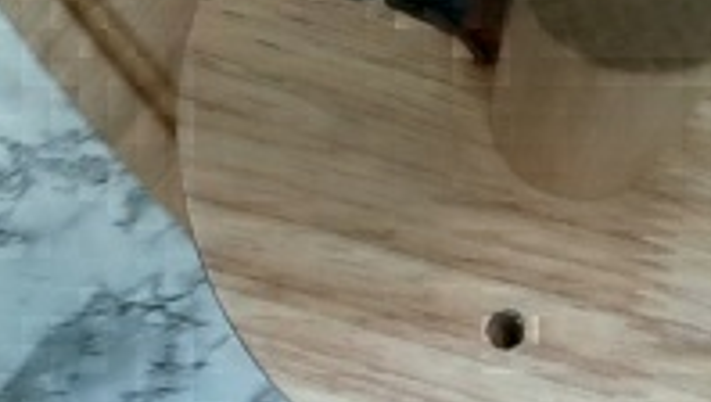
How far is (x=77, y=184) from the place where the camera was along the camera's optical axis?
31.3cm

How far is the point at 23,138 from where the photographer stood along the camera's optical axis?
31.5cm

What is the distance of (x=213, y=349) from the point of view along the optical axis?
306 mm

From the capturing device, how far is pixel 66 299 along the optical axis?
314mm

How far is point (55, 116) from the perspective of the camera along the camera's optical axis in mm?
313

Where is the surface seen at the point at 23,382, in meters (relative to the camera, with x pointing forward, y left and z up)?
(0.317, 0.095, -0.052)

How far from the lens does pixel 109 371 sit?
312mm

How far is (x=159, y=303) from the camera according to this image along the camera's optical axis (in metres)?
0.308

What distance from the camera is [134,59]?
0.948 feet

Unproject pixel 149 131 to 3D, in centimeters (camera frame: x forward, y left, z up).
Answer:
(28.9, 5.3, 1.8)

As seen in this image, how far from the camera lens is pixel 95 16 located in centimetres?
29.1
